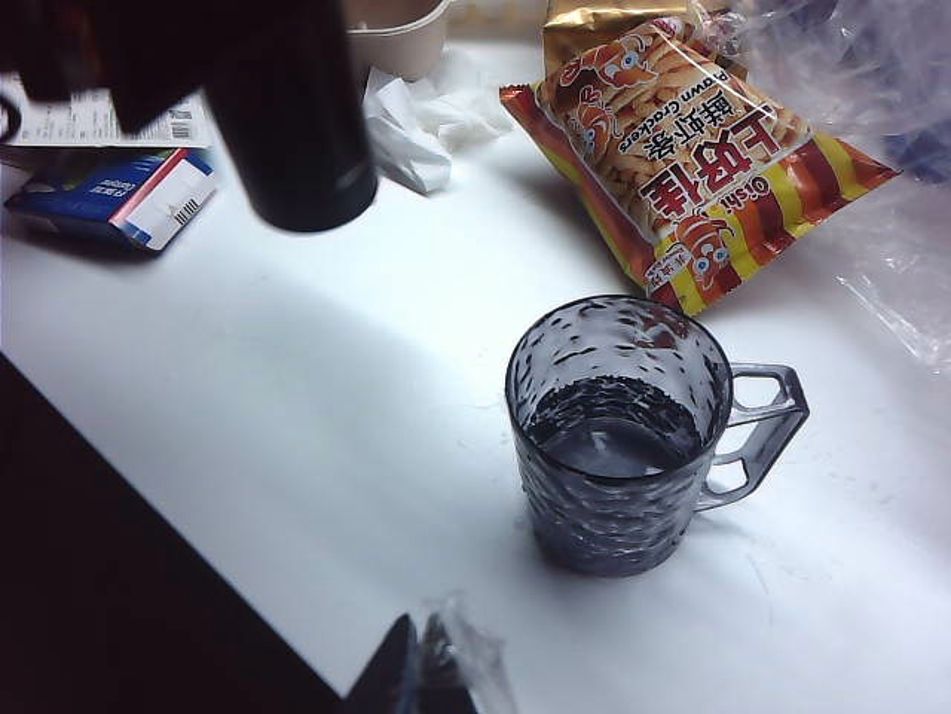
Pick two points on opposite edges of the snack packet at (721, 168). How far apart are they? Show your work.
True size ≈ 14.1 cm
Opposite edges: (624, 35), (780, 250)
Size in pixels = √((780 − 624)² + (250 − 35)²) = 266 px
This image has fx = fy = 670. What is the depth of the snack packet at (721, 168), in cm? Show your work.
Distance from the camera = focal length × true size ÷ size in pixels = 670 × 14.1 ÷ 266 = 35.5 cm
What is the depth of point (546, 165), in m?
0.449
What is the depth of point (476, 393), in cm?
34.9
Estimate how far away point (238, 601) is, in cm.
29.9
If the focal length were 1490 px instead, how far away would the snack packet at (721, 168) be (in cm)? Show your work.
Distance from the camera = focal length × true size ÷ size in pixels = 1490 × 14.1 ÷ 266 = 79.0 cm
